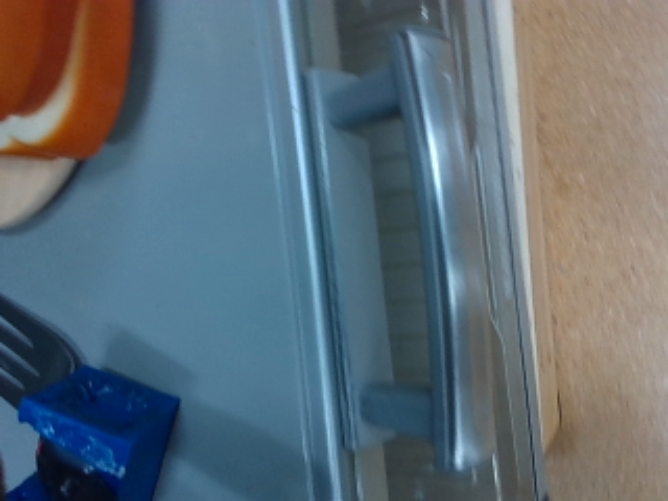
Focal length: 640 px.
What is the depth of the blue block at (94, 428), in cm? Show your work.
True size: about 5.3 cm
Opposite edges: (21, 401), (162, 454)
Apparent size = sqrt((162 - 21)^2 + (454 - 401)^2) = 151 px
Depth = focal length * true size / apparent size = 640 * 5.3 / 151 = 22.5 cm
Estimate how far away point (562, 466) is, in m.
0.42
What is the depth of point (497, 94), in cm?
35.6
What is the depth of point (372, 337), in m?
0.23
